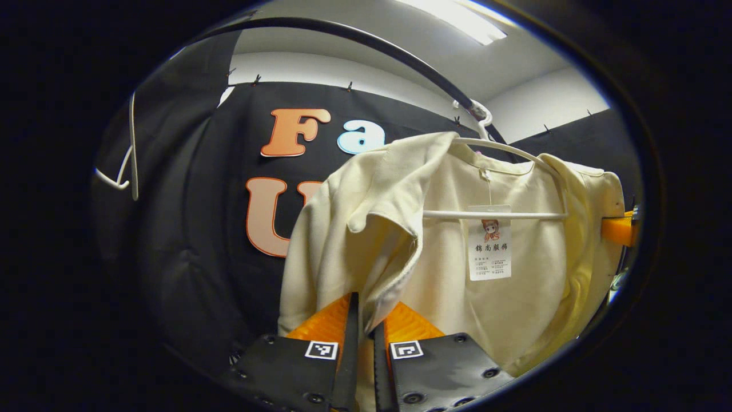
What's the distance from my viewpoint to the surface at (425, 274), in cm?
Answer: 16.7
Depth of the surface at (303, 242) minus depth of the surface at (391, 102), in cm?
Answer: -70.5
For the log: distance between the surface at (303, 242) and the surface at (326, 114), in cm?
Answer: 78.2
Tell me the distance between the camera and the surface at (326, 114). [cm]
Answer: 72.4
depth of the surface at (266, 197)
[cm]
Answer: 58.5
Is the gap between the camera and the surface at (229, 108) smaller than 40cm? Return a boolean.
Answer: false
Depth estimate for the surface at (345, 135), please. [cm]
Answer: 71.8
